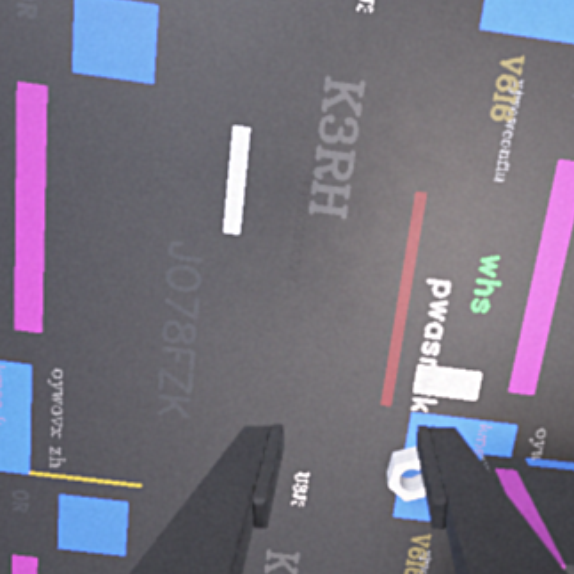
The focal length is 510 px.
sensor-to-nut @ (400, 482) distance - 20.4 cm
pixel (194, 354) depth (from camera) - 20.4 cm
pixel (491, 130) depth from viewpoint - 16.8 cm
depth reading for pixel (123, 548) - 23.2 cm
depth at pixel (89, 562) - 23.6 cm
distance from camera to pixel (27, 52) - 18.0 cm
